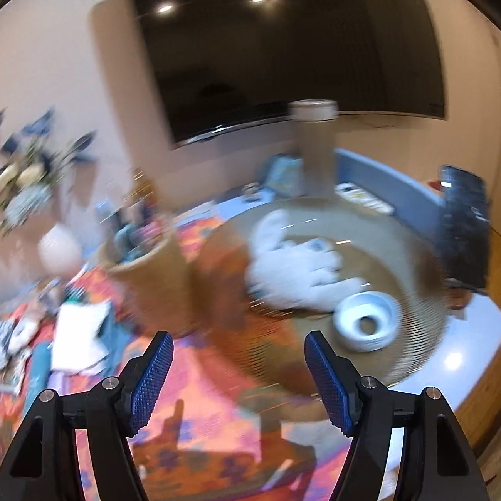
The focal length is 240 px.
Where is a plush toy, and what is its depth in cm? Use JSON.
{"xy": [296, 269], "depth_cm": 24.8}
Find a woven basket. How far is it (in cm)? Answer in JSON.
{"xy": [153, 285], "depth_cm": 21.3}
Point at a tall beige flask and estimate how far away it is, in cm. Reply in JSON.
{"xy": [315, 150], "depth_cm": 33.9}
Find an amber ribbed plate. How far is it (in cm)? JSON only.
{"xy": [412, 339], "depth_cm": 19.3}
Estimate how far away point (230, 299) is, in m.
0.293
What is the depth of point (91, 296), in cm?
36.3
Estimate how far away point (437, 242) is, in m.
0.280
